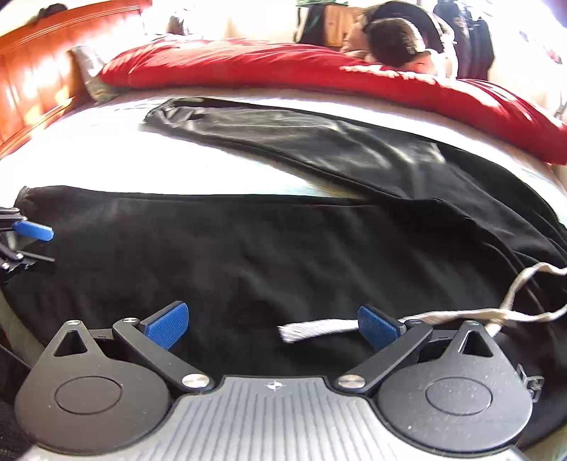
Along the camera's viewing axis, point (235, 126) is 443 mm out.
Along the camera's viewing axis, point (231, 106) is 546 mm out.
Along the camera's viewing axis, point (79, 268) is 218 mm out.
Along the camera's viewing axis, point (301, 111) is 493 mm out.
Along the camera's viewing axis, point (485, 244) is 211 mm out.
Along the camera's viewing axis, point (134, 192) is 300 mm out.
